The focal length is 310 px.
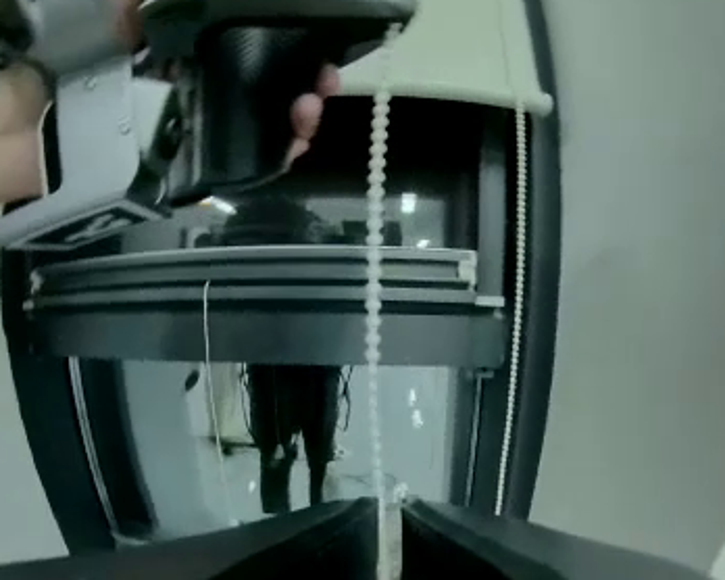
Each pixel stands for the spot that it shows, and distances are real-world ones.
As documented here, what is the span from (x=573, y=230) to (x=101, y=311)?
1.941 ft

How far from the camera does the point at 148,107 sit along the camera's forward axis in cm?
9.6

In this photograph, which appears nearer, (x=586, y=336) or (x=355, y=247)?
(x=586, y=336)

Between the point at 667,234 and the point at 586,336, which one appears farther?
the point at 586,336

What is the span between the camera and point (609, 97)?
220 mm

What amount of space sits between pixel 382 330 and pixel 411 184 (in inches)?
6.97

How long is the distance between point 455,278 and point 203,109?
0.296 metres

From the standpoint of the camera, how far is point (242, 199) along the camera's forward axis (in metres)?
0.373

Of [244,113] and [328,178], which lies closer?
[244,113]

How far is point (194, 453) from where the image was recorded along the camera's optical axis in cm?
51.1

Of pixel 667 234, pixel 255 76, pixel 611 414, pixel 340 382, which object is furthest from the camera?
pixel 340 382

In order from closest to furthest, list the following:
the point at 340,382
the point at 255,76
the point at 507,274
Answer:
the point at 255,76, the point at 507,274, the point at 340,382

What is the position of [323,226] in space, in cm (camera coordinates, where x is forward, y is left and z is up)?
(37.2, 4.5, 7.5)

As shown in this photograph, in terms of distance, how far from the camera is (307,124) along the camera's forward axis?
0.460 ft

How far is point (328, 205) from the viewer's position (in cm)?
37.3

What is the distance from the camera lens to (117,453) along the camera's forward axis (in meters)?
0.514

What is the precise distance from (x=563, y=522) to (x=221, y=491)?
578 mm

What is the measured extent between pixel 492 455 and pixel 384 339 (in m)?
0.254

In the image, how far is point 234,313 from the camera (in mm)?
367

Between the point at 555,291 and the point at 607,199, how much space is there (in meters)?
0.111

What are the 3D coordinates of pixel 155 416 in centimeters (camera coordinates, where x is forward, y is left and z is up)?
(51.7, 40.4, -23.0)

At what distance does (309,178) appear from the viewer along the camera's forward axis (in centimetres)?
37.4

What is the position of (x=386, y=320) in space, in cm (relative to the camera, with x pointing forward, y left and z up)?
(36.2, -2.8, -3.5)
